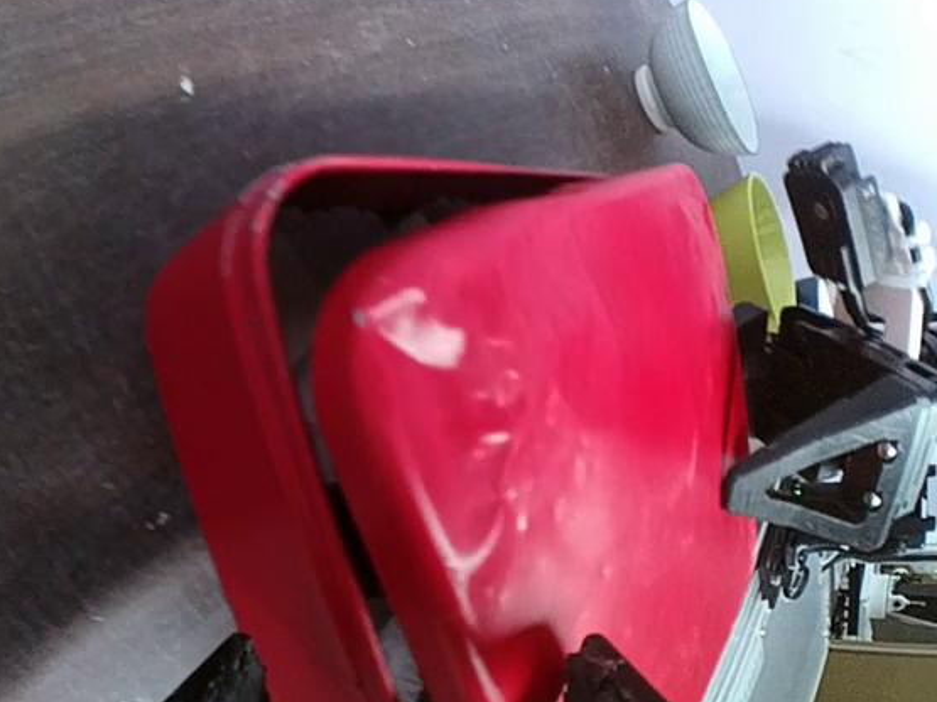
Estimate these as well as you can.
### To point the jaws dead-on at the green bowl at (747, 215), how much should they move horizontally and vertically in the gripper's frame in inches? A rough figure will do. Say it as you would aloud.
right by eight inches; up by two inches

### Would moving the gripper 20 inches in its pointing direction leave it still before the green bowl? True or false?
false

